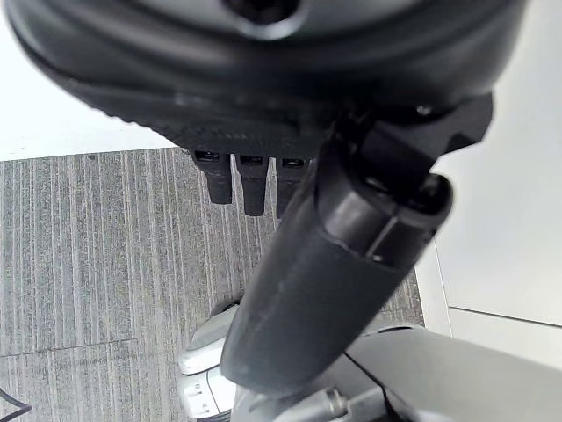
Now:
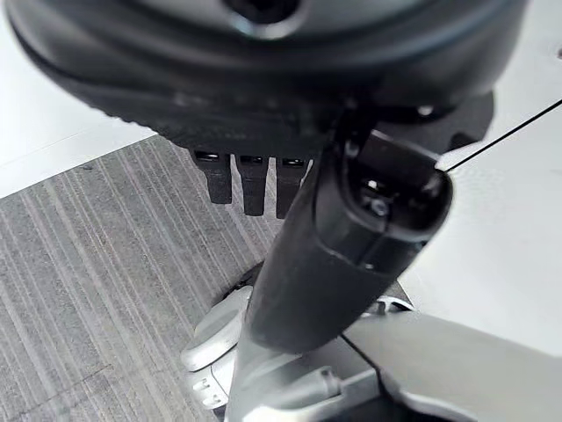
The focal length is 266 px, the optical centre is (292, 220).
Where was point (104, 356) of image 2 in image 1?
[135, 329]
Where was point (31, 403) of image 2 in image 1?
[59, 344]
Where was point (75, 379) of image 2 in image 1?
[103, 338]
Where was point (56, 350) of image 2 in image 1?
[98, 306]
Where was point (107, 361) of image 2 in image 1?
[135, 335]
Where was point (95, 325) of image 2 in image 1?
[137, 298]
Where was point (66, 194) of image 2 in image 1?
[157, 169]
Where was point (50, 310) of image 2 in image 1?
[106, 268]
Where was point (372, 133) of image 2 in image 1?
on the gripper
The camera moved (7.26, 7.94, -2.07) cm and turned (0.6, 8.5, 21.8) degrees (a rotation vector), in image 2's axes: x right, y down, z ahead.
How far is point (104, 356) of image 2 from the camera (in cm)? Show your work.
Match in image 1: (135, 329)
Lens distortion: small
With the camera's turn undone = (135, 329) rotated by (-0.6, -8.5, -21.8) degrees = (136, 406)
Disparity in y = 406 - 356 = 50 px
Pixels from centre = 406 - 220 = 186 px
Depth = (focal length * move down - pixels from centre * move ahead) / disparity = (266 * 7.94 - 186 * (-2.07)) / 50 = (2112.04 - (-385.02)) / 50 = 2497.06 / 50 = 49.9 cm
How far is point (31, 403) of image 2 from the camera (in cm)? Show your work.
Match in image 1: (59, 344)
Lens distortion: too large to triangulate
Depth by eye ≈ 47.2 cm
